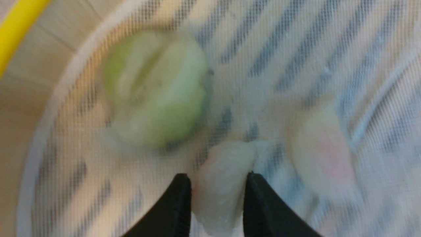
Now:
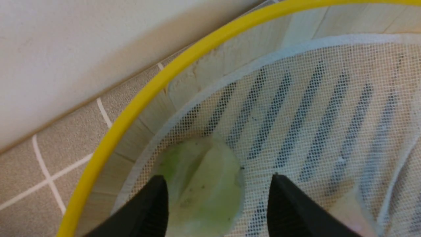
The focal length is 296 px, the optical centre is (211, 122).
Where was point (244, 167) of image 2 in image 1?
[213, 71]
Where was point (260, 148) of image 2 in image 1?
[234, 51]
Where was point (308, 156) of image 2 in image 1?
[290, 64]
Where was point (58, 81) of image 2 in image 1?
out of view
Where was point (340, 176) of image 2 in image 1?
[322, 89]
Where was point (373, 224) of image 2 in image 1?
[348, 143]
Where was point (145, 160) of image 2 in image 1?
[94, 52]
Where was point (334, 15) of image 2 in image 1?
out of view
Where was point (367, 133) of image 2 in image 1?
[361, 42]
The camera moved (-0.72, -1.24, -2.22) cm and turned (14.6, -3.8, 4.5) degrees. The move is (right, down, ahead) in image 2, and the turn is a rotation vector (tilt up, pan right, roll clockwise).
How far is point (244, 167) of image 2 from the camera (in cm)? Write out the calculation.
In image 1: (213, 71)
Lens distortion: small
Without the rotation = (213, 71) rotated by (-14.6, 3.8, -4.5) degrees = (232, 146)
Shift in y = 146 - 167 = -21 px
Pixels from centre = 146 - 122 = 24 px
Depth = (focal length × move down - pixels from centre × move ahead) / shift = (296 × (-1.24) - 24 × (-2.22)) / (-21) = (-367.04 - (-53.28)) / (-21) = -313.76 / (-21) = 14.9 cm
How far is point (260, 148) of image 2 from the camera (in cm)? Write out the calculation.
In image 1: (234, 51)
Lens distortion: small
Without the rotation = (234, 51) rotated by (-14.6, 3.8, -4.5) degrees = (250, 125)
Shift in y = 125 - 148 = -23 px
Pixels from centre = 125 - 122 = 3 px
Depth = (focal length × move down - pixels from centre × move ahead) / shift = (296 × (-1.24) - 3 × (-2.22)) / (-23) = (-367.04 - (-6.66)) / (-23) = -360.38 / (-23) = 15.7 cm
